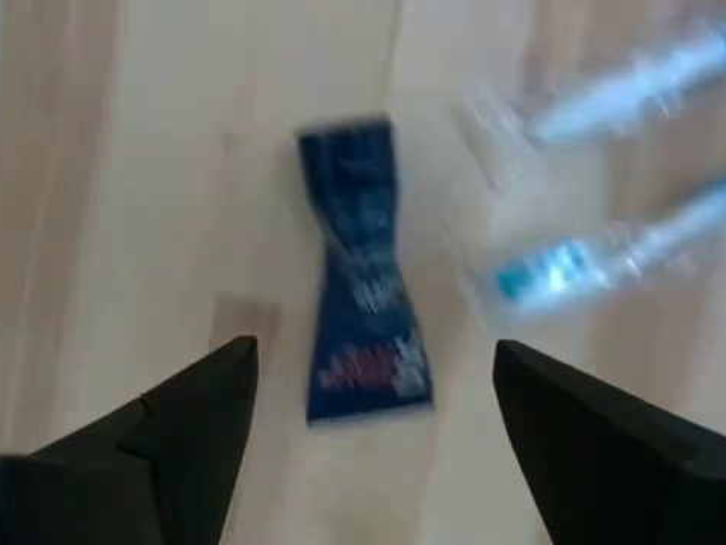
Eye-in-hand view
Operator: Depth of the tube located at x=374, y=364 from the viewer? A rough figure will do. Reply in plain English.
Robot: Looking through the camera, the tube located at x=374, y=364 is about 0.16 metres away.
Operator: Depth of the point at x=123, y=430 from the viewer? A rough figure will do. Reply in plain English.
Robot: Looking through the camera, the point at x=123, y=430 is about 0.06 metres away.
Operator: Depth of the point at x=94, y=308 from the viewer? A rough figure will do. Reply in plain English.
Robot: Looking through the camera, the point at x=94, y=308 is about 0.17 metres away.
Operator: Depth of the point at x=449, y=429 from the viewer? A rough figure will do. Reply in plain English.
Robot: Looking through the camera, the point at x=449, y=429 is about 0.18 metres away.
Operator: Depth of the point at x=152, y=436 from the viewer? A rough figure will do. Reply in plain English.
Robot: Looking through the camera, the point at x=152, y=436 is about 0.06 metres away.
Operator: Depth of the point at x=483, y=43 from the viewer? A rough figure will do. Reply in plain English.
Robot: Looking through the camera, the point at x=483, y=43 is about 0.17 metres away.
